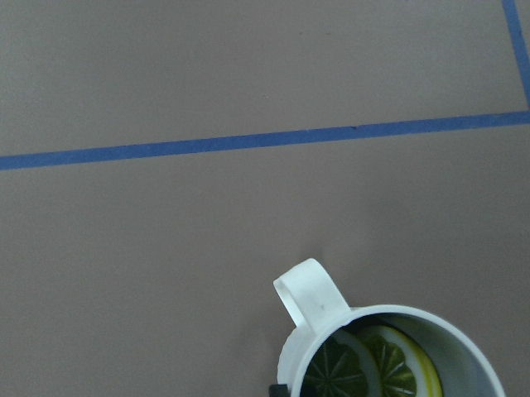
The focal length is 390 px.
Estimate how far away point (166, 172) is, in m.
0.268
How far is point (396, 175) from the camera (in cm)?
26.8
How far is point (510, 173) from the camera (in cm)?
26.9
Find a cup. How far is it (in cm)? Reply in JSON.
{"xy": [319, 310], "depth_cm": 19.3}
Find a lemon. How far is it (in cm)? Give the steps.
Location: (407, 371)
Edge pixels: (379, 371), (425, 353)
Span in pixels = √((425 - 379)² + (371 - 353)²) = 49 px
Physical span ≈ 2.8 cm
Depth = focal length · physical span / span in pixels = 390 · 2.8 / 49 = 22.3 cm
